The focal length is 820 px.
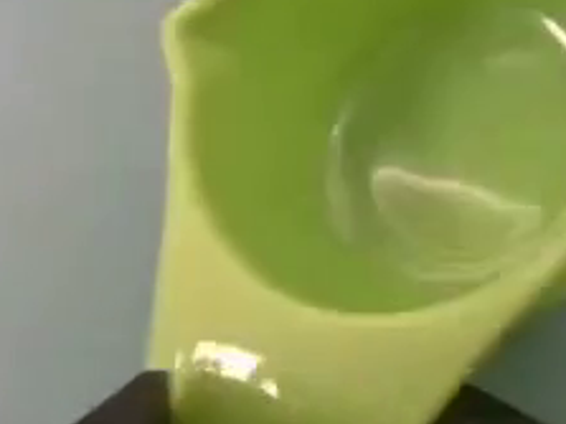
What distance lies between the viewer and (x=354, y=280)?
106mm

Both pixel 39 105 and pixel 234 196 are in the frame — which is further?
pixel 39 105

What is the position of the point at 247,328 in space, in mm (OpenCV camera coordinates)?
(-4, 14, 95)

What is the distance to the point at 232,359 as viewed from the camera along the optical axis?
0.314 ft

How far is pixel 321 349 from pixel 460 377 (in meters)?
0.015

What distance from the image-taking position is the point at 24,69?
15.8 cm

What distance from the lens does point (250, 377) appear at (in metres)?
0.094

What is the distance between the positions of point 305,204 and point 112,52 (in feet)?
0.202

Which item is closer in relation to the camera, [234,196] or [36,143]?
[234,196]

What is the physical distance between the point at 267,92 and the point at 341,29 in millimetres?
13

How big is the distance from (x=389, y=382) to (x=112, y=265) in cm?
6.6

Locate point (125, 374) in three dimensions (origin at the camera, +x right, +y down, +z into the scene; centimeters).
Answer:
(-2.6, 2.7, 13.2)

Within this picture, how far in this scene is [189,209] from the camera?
0.101 m

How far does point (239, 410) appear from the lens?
9.5 centimetres

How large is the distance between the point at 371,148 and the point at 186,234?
0.031 m

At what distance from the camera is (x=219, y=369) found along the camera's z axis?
96 mm

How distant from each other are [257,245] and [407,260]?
22 mm

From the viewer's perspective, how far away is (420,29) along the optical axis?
0.377ft

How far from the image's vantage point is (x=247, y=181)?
0.108 metres

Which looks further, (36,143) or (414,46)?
(36,143)

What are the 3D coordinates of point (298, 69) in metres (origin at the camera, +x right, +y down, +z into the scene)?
(0.002, -0.019, 0.115)
